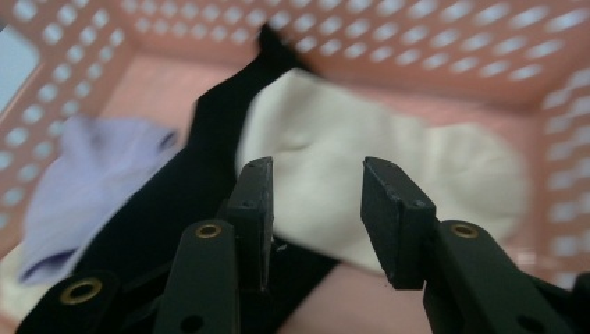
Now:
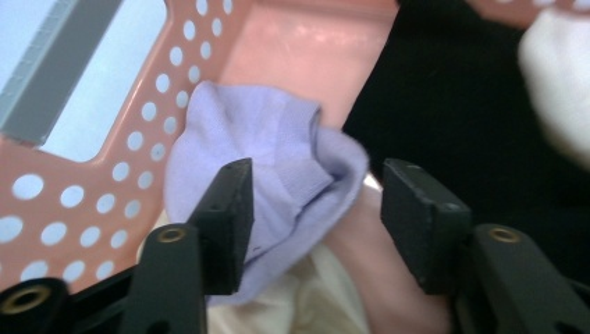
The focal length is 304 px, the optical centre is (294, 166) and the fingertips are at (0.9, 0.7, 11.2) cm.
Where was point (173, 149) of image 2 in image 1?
[46, 171]
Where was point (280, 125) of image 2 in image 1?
[137, 147]
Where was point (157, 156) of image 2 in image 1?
[27, 176]
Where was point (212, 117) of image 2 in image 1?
[80, 143]
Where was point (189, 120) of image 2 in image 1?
[63, 146]
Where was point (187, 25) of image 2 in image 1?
[59, 69]
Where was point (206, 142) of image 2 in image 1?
[73, 163]
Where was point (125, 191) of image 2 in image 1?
out of view
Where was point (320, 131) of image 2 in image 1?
[170, 149]
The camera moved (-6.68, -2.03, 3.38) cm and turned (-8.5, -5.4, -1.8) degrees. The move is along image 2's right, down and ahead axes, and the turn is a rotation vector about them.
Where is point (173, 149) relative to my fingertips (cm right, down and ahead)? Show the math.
In image 1: (46, 171)
Lens distortion: small
With the camera's turn undone = (46, 171) rotated by (8.5, 5.4, 1.8) degrees = (89, 120)
Parallax in x = 89 - 173 = -84 px
Pixels from centre = 89 - 294 = -205 px
Depth = (focal length × move right - pixels from centre × move ahead) / parallax = (304 × (-6.68) - (-205) × 3.38) / (-84) = (-2030.72 - (-692.9)) / (-84) = -1337.82 / (-84) = 15.9 cm
Right of the camera = (x - centre x) × depth / focal length = (173 - 294) × 15.9 / 304 = -6.3 cm
Down from the camera = (y - centre y) × depth / focal length = (149 - 166) × 15.9 / 304 = -0.9 cm
Offset = (right, down, depth) - fingertips = (-6.3, -0.9, 15.9) - (0.9, 0.7, 11.2) = (-7.2, -1.6, 4.7) cm
Is that point where the fingertips would close? no
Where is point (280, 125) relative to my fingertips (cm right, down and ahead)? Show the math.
In image 1: (137, 147)
Lens distortion: small
With the camera's turn undone = (137, 147) rotated by (8.5, 5.4, 1.8) degrees = (170, 98)
Parallax in x = 170 - 280 = -110 px
Pixels from centre = 170 - 294 = -124 px
Depth = (focal length × move right - pixels from centre × move ahead) / parallax = (304 × (-6.68) - (-124) × 3.38) / (-110) = (-2030.72 - (-419.12)) / (-110) = -1611.6 / (-110) = 14.7 cm
Right of the camera = (x - centre x) × depth / focal length = (280 - 294) × 14.7 / 304 = -0.7 cm
Down from the camera = (y - centre y) × depth / focal length = (125 - 166) × 14.7 / 304 = -2.0 cm
Offset = (right, down, depth) - fingertips = (-0.7, -2.0, 14.7) - (0.9, 0.7, 11.2) = (-1.6, -2.7, 3.5) cm
Is that point where the fingertips would close? no
